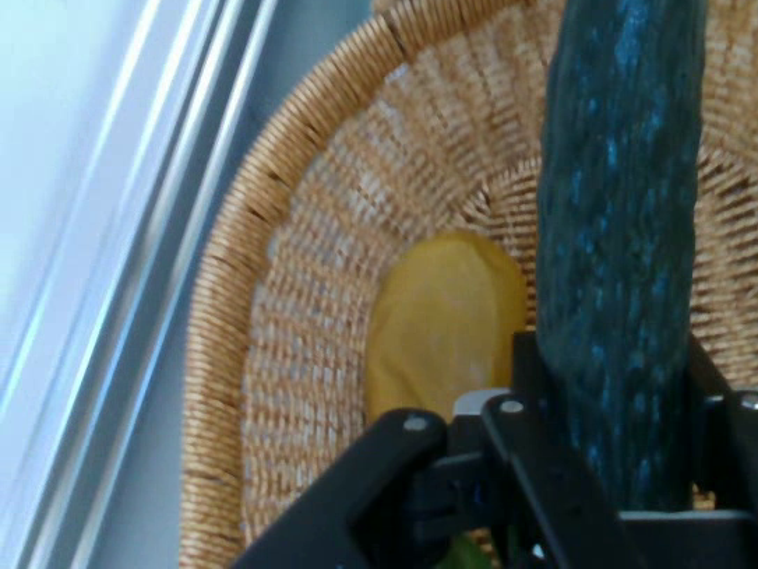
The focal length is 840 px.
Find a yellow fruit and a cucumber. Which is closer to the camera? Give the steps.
Yellow fruit: pixel (440, 325), depth ≈ 26.7 cm
Cucumber: pixel (628, 178), depth ≈ 14.9 cm
Depths: 14.9 < 26.7
Closer: cucumber
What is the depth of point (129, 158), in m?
0.467
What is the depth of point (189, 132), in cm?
47.1
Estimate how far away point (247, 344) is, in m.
0.298
